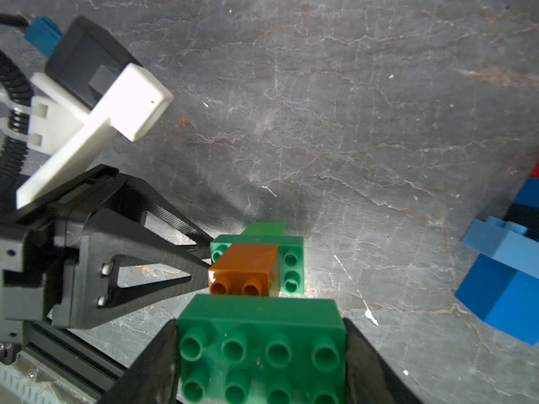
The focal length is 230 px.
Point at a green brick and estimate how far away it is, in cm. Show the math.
Pixel: (262, 348)
Endpoints: (179, 348), (344, 351)
Span in the image = sqrt((344 - 179)^2 + (351 - 348)^2) = 165 px
True span ≈ 6.0 cm
Distance from the camera = focal length * true span / span in the image = 230 * 6.0 / 165 = 8.4 cm
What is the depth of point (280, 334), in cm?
8.2
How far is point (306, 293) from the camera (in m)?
0.207
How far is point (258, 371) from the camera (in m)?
0.083
